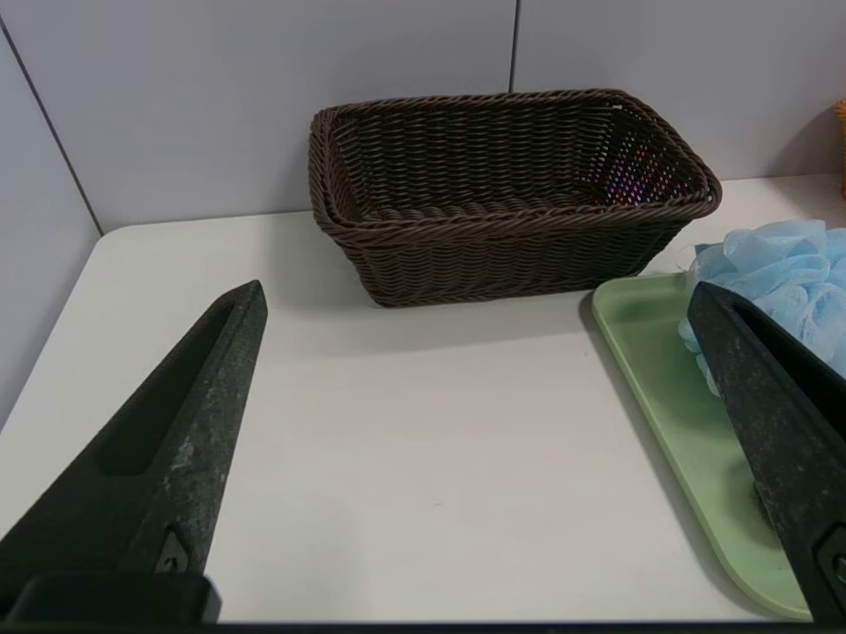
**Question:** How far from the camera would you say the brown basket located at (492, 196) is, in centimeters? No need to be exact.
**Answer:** around 57 cm

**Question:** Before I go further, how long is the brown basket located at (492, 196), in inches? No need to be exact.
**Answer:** around 11 in

